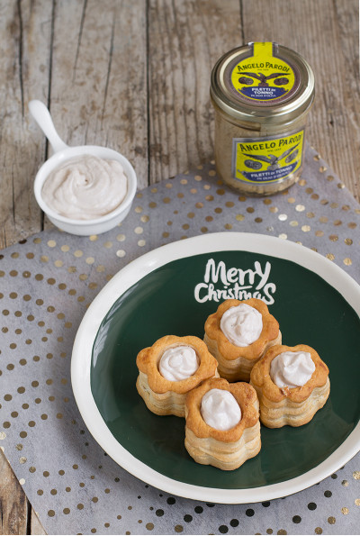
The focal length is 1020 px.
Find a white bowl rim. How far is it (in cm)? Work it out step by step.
Pixel: (68, 156)
Edges: (34, 182), (136, 181)
Span in pixels = sqrt((136 - 34)^2 + (182 - 181)^2) = 102 px
Physical span: about 7.8 cm
Depth = focal length * physical span / span in pixels = 1020 * 7.8 / 102 = 78.0 cm
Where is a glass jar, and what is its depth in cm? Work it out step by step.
Pixel: (261, 116)
Edges: (257, 194), (265, 42)
Span in pixels = sqrt((265 - 257)^2 + (194 - 42)^2) = 152 px
Physical span: about 11.0 cm
Depth = focal length * physical span / span in pixels = 1020 * 11.0 / 152 = 73.8 cm
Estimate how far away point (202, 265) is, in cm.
74.7
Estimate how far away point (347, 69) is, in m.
0.88
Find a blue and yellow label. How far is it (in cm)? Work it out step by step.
Pixel: (266, 158)
Edges: (232, 166), (302, 149)
Span in pixels = sqrt((302 - 232)^2 + (166 - 149)^2) = 72 px
Physical span: about 5.3 cm
Depth = focal length * physical span / span in pixels = 1020 * 5.3 / 72 = 75.1 cm
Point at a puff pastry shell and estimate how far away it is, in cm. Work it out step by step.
Pixel: (226, 440)
Edges: (219, 467), (228, 382)
Span in pixels = sqrt((228 - 219)^2 + (467 - 382)^2) = 85 px
Physical span: about 5.5 cm
Depth = focal length * physical span / span in pixels = 1020 * 5.5 / 85 = 66.0 cm
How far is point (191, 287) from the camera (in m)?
0.74
